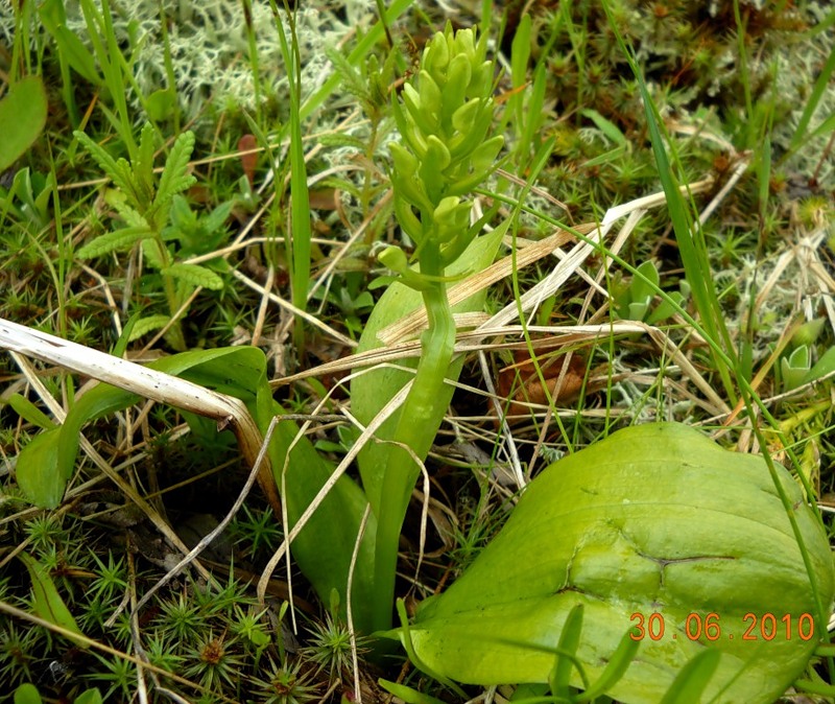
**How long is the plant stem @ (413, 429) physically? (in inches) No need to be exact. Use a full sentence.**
The overall length of the plant stem @ (413, 429) works out to 4 in.

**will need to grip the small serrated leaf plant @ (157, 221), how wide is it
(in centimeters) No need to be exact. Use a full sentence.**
In reality, the small serrated leaf plant @ (157, 221) is 4 cm wide.

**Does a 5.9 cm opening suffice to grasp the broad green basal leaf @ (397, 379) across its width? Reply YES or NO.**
YES

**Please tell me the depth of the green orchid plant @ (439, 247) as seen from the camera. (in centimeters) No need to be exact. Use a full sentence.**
The green orchid plant @ (439, 247) lies at roughly 25 cm from the camera.

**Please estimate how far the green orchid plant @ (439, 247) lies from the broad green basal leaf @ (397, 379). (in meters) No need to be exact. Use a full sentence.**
A string stretched from the green orchid plant @ (439, 247) to the broad green basal leaf @ (397, 379) would measure 0.05 m.

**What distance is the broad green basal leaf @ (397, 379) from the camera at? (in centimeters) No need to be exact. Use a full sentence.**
The camera is separated from the broad green basal leaf @ (397, 379) by 29 cm.

